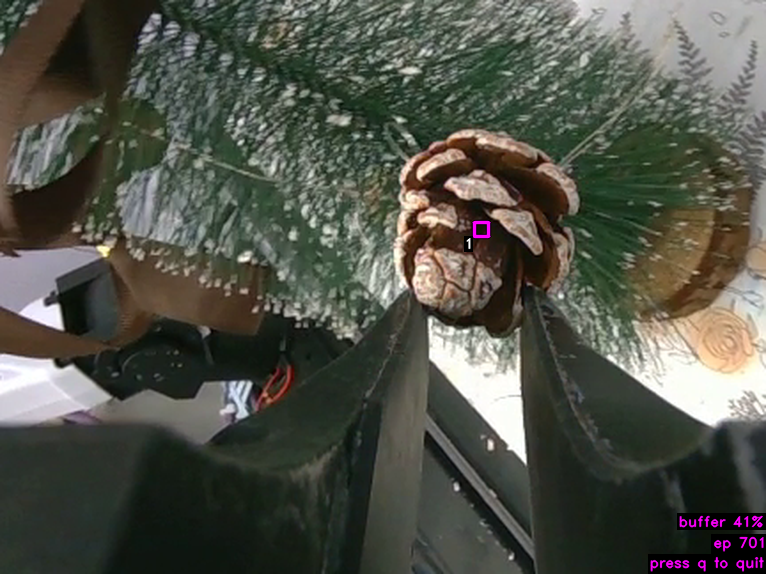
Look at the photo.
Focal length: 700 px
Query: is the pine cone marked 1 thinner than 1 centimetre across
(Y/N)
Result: N.
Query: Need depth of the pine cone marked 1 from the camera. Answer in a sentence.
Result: The camera sees the pine cone marked 1 at a depth of 13.2 centimetres.
